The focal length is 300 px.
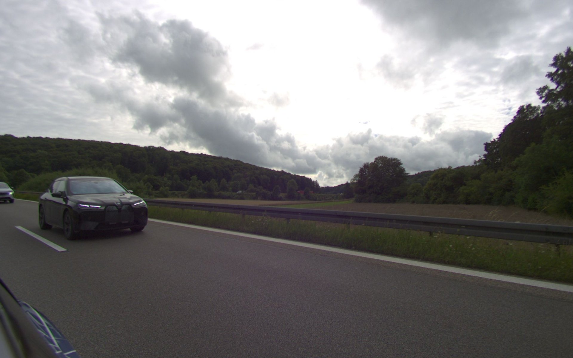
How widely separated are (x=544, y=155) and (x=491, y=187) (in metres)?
19.2

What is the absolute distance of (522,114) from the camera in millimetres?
57669

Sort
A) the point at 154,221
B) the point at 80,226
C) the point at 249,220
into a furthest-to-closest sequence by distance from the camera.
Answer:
the point at 154,221 > the point at 80,226 > the point at 249,220

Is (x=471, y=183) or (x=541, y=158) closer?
(x=541, y=158)

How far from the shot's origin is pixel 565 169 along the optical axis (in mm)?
36504

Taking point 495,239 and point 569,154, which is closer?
point 495,239

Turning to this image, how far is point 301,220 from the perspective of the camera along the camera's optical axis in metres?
8.51

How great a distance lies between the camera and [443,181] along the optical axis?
222ft

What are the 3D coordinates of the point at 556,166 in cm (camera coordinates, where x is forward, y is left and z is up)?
(3854, -3548, 142)

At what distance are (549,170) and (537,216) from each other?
12959 mm

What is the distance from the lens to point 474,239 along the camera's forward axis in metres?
5.75

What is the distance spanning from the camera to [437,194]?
74.6 metres

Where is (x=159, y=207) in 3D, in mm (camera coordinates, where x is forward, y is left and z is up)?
(13007, 5335, -1254)

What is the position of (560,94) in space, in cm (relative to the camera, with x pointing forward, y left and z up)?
(4100, -3840, 1113)

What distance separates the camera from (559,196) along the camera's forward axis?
108 feet

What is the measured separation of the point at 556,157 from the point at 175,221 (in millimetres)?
48985

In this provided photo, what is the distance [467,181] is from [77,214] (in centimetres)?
7262

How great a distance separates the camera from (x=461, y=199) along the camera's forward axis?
6061 centimetres

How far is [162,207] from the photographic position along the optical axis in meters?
13.4

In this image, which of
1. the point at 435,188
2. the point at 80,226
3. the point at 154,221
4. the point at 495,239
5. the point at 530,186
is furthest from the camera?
the point at 435,188

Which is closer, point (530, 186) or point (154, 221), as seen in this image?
point (154, 221)

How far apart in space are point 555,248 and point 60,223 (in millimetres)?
12173

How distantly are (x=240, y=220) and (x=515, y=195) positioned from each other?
5489 centimetres
